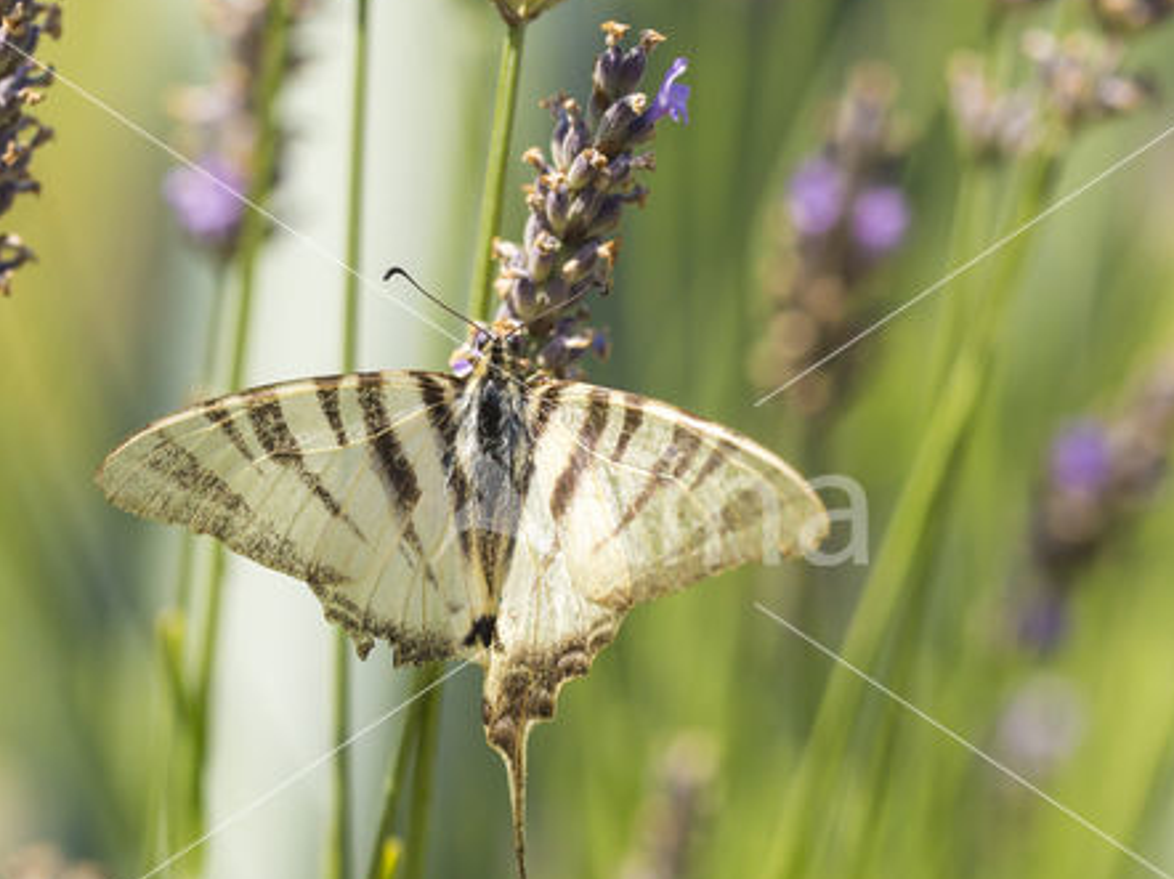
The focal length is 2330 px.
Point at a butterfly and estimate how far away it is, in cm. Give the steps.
Pixel: (474, 516)
Edges: (96, 479), (814, 548)
Size in the image = √((814 - 96)² + (548 - 479)²) = 721 px
True size ≈ 6.6 cm
Distance from the camera = focal length × true size / size in the image = 2330 × 6.6 / 721 = 21.3 cm
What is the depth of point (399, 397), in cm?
21.6
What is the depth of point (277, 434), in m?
0.21
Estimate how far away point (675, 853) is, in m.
0.29
